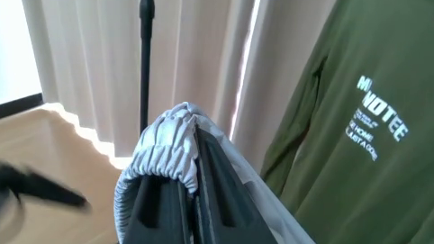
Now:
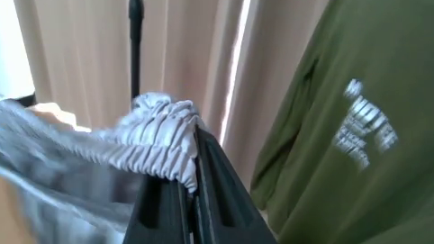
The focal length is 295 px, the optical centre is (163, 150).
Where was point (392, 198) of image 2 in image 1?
[400, 188]
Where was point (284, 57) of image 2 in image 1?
[293, 55]
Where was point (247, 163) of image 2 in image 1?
[256, 159]
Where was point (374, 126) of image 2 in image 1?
[382, 120]
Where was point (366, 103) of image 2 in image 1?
[374, 97]
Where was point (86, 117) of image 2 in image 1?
[92, 118]
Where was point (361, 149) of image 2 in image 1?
[368, 143]
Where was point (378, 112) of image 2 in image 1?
[386, 106]
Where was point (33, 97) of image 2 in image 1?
[40, 97]
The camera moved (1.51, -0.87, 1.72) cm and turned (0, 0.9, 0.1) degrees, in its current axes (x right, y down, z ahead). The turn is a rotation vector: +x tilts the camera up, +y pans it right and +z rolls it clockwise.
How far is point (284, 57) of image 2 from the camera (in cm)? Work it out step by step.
In image 1: (293, 55)
Lens distortion: small
Corrected for the turn = (293, 55) rotated by (0, -0.9, -0.1) degrees = (287, 55)
Parallax in x = 287 - 284 = 3 px, too small to triangulate
Depth ≈ 65.4 cm
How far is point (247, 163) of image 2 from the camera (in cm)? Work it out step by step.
In image 1: (256, 159)
Lens distortion: small
Corrected for the turn = (256, 159) rotated by (0, -0.9, -0.1) degrees = (251, 159)
Parallax in x = 251 - 247 = 4 px, too small to triangulate
Depth ≈ 85.3 cm
